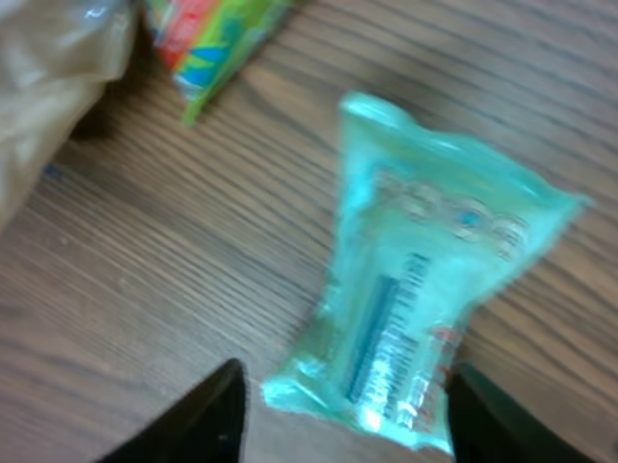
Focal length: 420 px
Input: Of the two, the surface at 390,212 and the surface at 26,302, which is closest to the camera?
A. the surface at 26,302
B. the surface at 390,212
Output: B. the surface at 390,212
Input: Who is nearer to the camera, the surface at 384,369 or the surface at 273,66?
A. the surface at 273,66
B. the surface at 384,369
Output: B. the surface at 384,369
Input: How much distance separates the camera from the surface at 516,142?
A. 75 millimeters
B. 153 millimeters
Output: B. 153 millimeters
